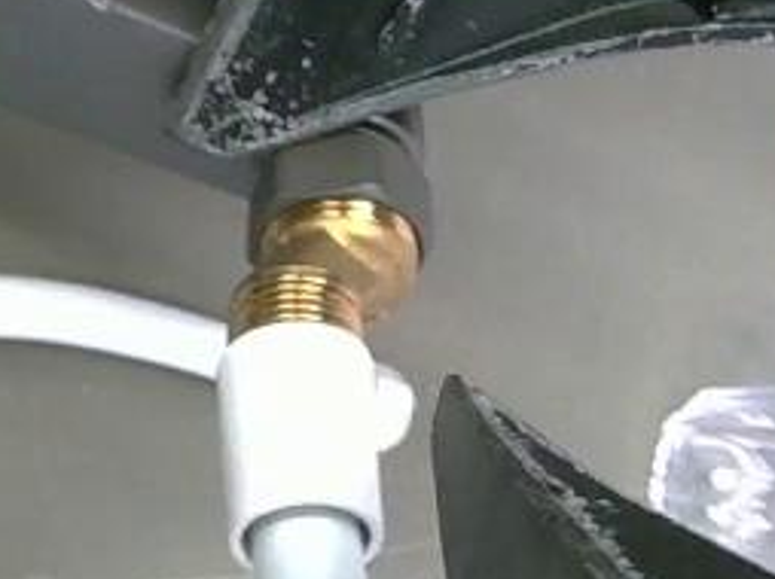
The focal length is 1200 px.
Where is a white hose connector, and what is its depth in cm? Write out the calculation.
Pixel: (294, 385)
Opposite edges: (223, 446), (379, 438)
Apparent size = √((379 − 223)² + (446 − 438)²) = 156 px
True size ≈ 2.1 cm
Depth = focal length × true size ÷ apparent size = 1200 × 2.1 ÷ 156 = 16.2 cm
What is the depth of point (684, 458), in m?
0.413
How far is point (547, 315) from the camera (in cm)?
38.6
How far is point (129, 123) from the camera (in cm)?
20.5
